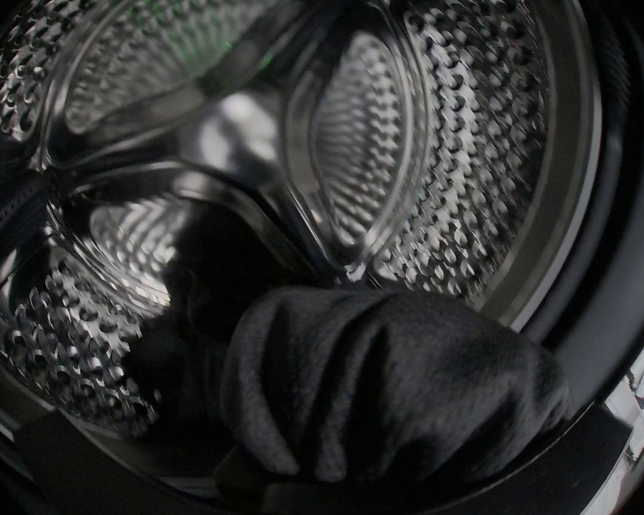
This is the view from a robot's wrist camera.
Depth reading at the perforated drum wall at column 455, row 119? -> 7.3 in
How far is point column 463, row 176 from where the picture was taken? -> 8.0 in
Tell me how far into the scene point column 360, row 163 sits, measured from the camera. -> 9.6 in
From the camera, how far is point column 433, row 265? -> 9.8 in
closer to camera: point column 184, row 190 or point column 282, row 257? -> point column 184, row 190
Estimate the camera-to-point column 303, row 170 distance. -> 7.9 in
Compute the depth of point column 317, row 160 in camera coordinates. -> 7.9 in
